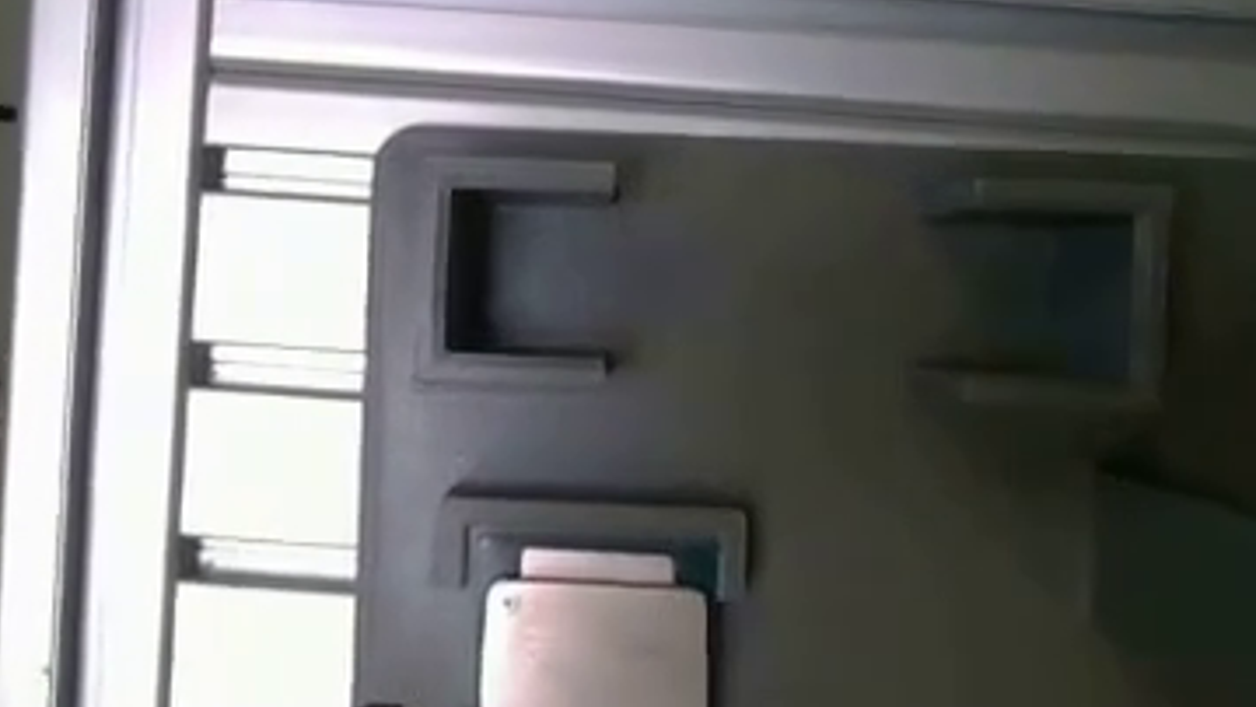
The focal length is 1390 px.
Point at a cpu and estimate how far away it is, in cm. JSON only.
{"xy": [593, 677], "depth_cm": 25.8}
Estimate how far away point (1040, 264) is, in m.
0.269
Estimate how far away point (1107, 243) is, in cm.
24.2
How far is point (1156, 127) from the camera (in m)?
0.273
